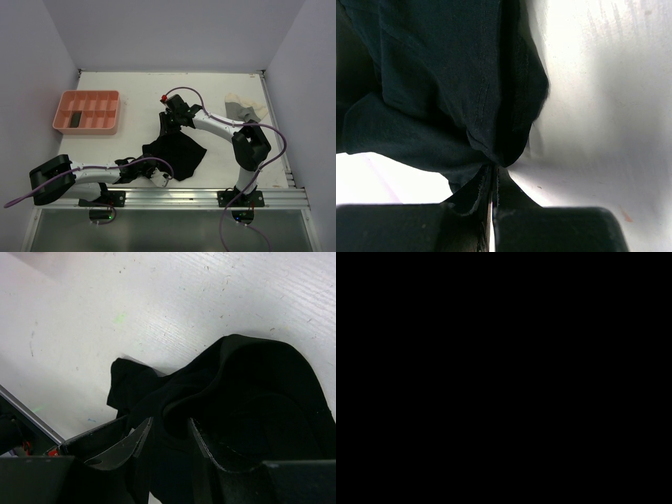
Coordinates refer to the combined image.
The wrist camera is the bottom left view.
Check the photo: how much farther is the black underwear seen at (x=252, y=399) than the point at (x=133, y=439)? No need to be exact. ~81 millimetres
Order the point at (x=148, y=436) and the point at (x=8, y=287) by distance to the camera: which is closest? The point at (x=148, y=436)
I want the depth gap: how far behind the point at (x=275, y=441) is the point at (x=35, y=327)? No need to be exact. ~110 millimetres
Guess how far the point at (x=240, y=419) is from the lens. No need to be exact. ~194 millimetres
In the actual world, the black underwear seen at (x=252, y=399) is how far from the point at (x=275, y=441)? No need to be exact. ~49 millimetres
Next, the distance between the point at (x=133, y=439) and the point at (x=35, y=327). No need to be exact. ~291 millimetres
